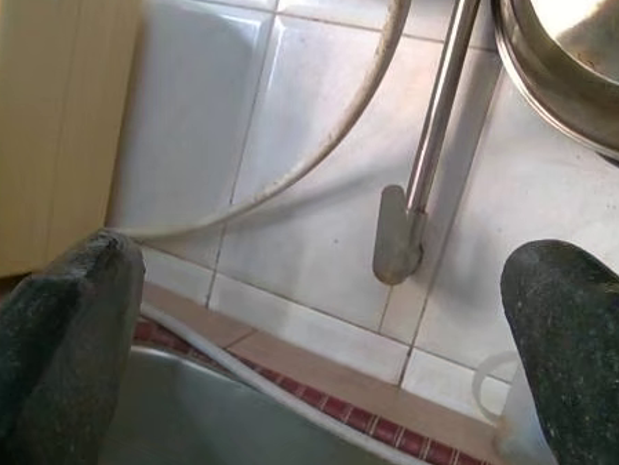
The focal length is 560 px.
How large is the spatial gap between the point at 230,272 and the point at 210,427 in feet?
0.462

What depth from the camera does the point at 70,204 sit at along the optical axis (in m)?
0.461

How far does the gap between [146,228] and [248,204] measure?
11.9cm

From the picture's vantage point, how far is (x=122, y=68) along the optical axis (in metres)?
0.479

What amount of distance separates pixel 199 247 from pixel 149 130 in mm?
121

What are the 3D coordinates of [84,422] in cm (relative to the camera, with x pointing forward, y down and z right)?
(7.1, 2.5, -3.0)

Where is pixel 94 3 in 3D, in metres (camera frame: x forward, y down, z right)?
(0.418, -0.177, -0.167)

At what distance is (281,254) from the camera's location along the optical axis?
0.487m

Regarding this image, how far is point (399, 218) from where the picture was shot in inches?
14.80

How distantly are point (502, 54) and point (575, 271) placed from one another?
357 mm

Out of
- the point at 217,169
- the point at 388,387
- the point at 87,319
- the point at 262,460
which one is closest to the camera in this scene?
the point at 87,319

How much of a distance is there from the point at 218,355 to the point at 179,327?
0.138 ft

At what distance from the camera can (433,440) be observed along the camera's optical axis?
391 millimetres

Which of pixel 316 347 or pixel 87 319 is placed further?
pixel 316 347

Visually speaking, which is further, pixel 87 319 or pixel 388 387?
pixel 388 387

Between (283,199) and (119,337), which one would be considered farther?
(283,199)

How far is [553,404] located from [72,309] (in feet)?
0.234

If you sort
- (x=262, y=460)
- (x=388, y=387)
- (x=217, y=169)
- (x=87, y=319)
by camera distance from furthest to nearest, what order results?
(x=217, y=169) > (x=388, y=387) > (x=262, y=460) > (x=87, y=319)

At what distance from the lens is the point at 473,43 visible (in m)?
0.416

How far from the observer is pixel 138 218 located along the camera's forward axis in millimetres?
530

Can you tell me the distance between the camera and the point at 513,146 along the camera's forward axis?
418 millimetres

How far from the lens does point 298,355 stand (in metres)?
0.470

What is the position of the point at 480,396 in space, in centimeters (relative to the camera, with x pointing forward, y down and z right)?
(43.5, 12.6, 13.0)
